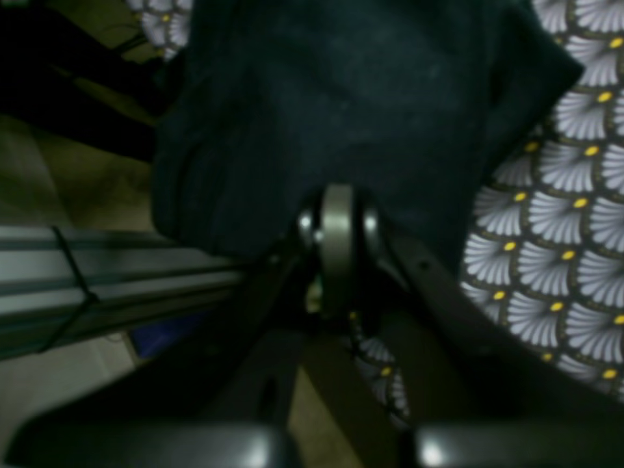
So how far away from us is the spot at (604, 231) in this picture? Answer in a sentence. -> The camera is separated from the spot at (604, 231) by 163 millimetres.
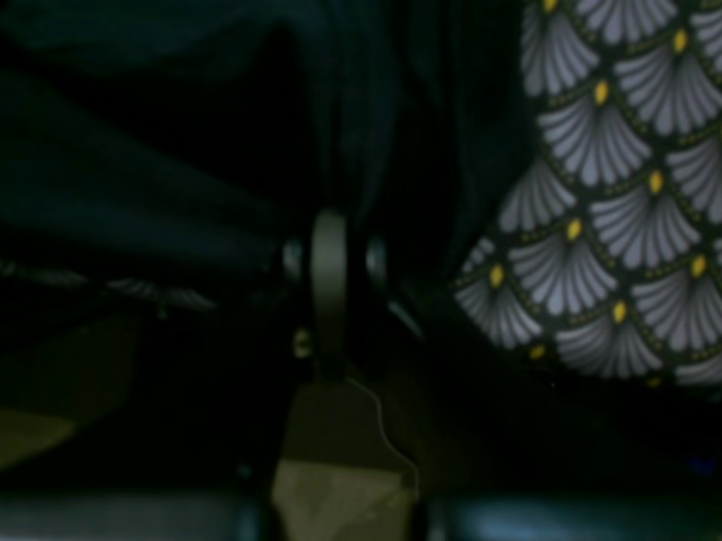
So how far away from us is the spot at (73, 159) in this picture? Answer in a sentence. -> The camera is separated from the spot at (73, 159) by 114 millimetres.
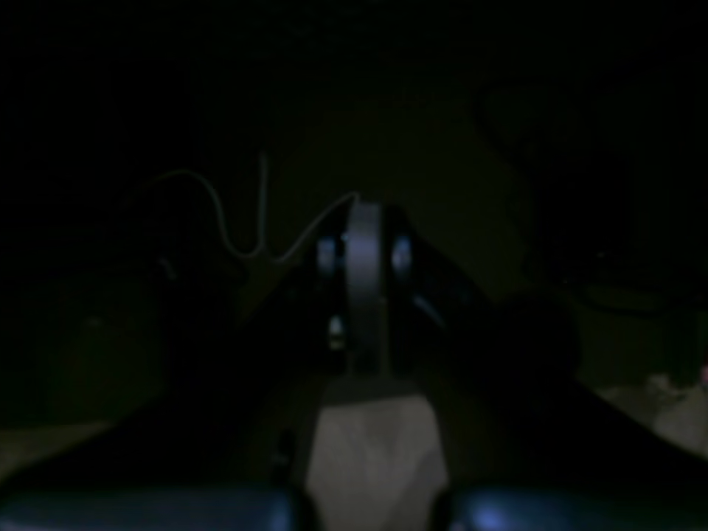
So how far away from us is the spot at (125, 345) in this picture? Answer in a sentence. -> The camera is separated from the spot at (125, 345) by 698 millimetres.
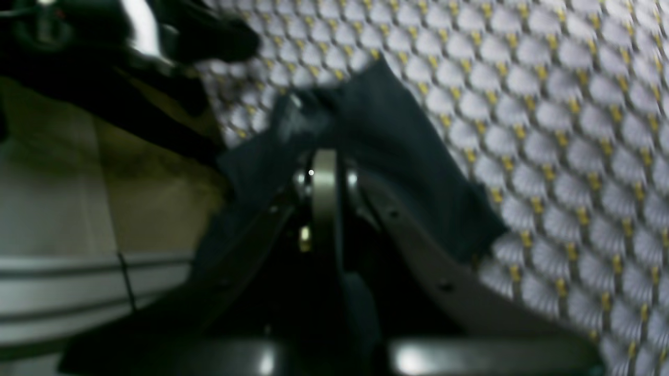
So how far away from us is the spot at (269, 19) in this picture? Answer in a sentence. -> The camera is separated from the spot at (269, 19) by 310 millimetres.
